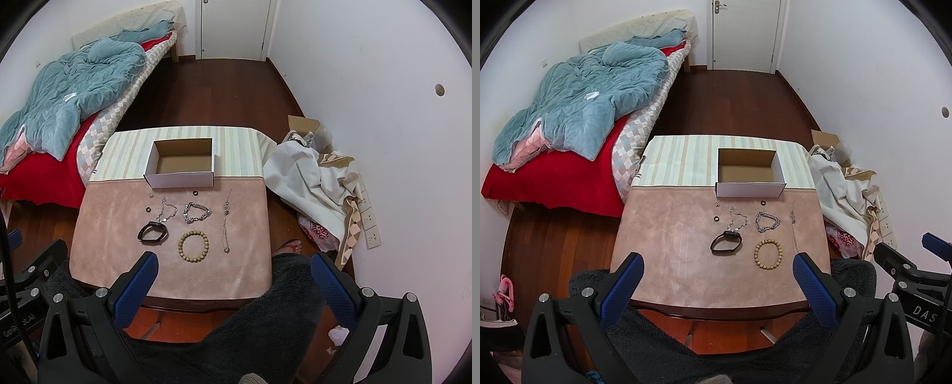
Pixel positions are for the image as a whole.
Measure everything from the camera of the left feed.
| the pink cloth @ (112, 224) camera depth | 418mm. |
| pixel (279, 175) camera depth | 961mm. |
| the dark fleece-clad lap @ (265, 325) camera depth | 280mm. |
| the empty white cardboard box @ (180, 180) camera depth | 455mm. |
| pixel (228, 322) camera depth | 318mm. |
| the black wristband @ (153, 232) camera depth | 424mm. |
